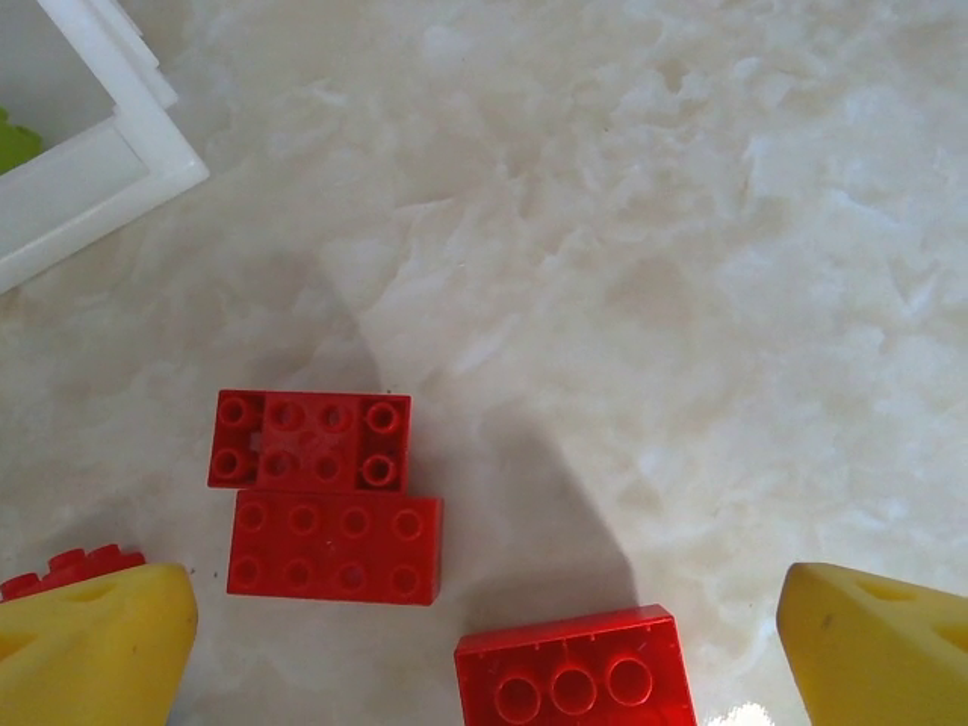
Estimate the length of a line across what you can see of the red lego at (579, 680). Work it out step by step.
Real span ≈ 6.3 cm
Opposite edges: (461, 700), (682, 663)
Span in pixels = √((682 - 461)² + (700 - 663)²) = 224 px
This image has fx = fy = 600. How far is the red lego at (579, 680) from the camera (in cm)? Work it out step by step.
Distance from the camera = focal length · real span / span in pixels = 600 · 6.3 / 224 = 16.9 cm
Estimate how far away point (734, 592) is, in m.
0.189
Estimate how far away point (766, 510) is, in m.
0.194
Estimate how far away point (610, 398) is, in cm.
20.4
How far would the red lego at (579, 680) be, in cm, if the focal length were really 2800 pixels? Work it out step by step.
Distance from the camera = focal length · real span / span in pixels = 2800 · 6.3 / 224 = 78.8 cm
